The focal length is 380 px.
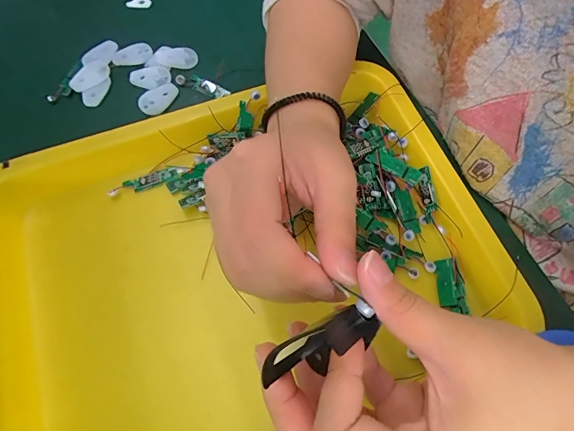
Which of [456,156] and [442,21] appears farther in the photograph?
[456,156]

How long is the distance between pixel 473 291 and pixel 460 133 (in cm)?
11.4

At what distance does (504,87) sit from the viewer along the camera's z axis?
22.4cm

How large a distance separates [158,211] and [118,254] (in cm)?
4.1

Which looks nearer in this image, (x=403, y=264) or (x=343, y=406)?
(x=343, y=406)

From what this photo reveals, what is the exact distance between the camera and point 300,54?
276mm

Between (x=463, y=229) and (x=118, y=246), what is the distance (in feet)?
0.820

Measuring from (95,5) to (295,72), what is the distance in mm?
316

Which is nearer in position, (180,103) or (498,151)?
(498,151)

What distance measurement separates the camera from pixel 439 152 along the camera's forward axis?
278 mm

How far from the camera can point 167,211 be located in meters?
0.307

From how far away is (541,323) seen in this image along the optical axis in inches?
8.75

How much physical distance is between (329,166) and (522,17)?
0.142 metres

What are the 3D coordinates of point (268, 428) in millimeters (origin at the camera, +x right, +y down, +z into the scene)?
(-10, 129, 241)

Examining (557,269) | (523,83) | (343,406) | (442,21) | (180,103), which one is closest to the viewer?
(343,406)

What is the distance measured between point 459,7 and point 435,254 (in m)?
0.164

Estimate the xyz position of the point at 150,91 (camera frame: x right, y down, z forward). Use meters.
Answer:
(-0.118, -0.110, 0.352)

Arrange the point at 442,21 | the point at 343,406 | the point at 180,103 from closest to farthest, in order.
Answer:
1. the point at 343,406
2. the point at 442,21
3. the point at 180,103

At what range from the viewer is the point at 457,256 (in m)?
0.261

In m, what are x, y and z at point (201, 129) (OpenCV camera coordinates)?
(-0.066, -0.068, 0.312)

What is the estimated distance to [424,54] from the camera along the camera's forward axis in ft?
0.944

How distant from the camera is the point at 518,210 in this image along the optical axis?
272 mm

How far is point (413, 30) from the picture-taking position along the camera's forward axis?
10.89 inches
